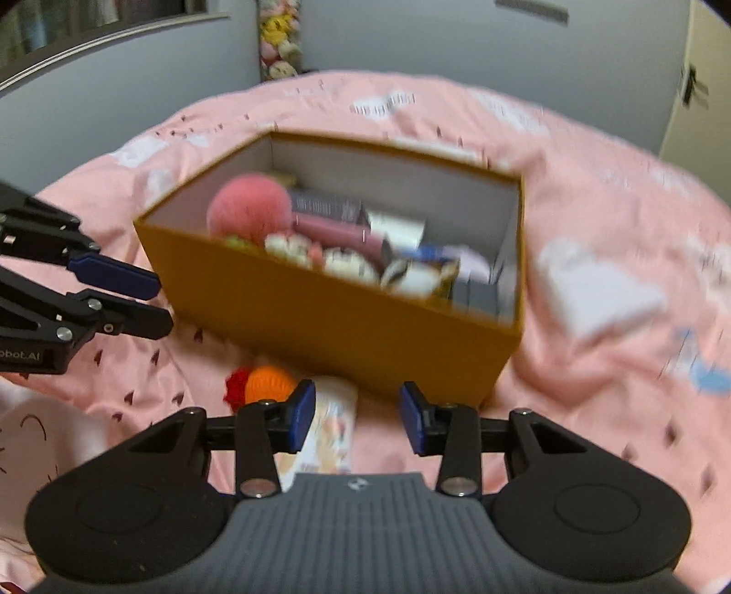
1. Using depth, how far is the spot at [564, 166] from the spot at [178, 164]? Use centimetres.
About 51.4cm apart.
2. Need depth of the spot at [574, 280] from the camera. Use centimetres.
About 25.0cm from the camera.
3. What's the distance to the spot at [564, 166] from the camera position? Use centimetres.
I'd say 33.5cm.
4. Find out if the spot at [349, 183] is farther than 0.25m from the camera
yes
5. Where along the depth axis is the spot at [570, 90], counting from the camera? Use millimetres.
About 1359mm from the camera.
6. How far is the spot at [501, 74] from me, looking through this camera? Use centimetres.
Roughly 148.7cm from the viewpoint.
